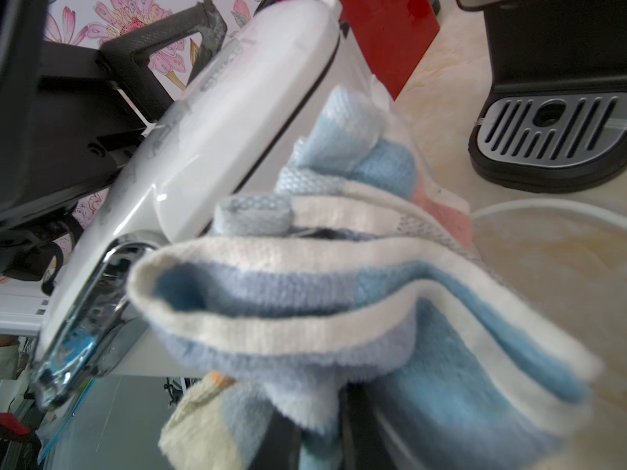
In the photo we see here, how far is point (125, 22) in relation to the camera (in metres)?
0.477

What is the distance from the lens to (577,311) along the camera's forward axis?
7.25 inches

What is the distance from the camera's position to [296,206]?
0.066 metres

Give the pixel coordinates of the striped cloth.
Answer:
[315, 304]

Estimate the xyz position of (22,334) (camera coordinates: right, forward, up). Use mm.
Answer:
(-326, 302, -104)

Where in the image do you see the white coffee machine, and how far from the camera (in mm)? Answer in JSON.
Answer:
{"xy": [214, 142], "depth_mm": 89}

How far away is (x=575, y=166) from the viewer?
0.198m

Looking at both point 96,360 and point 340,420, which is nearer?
point 340,420

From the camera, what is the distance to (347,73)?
0.099 meters

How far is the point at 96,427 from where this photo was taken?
55.5cm

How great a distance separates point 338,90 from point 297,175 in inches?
0.89

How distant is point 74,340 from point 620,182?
1.152ft

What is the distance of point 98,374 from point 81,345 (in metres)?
0.019

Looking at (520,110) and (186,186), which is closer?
(186,186)

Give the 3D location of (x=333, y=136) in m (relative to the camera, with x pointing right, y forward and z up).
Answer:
(0.005, 0.068, 0.024)

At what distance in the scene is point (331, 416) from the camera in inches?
2.51

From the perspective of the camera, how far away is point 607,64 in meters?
0.199

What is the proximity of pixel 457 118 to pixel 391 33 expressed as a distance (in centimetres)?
15.3

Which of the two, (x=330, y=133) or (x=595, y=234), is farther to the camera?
(x=595, y=234)
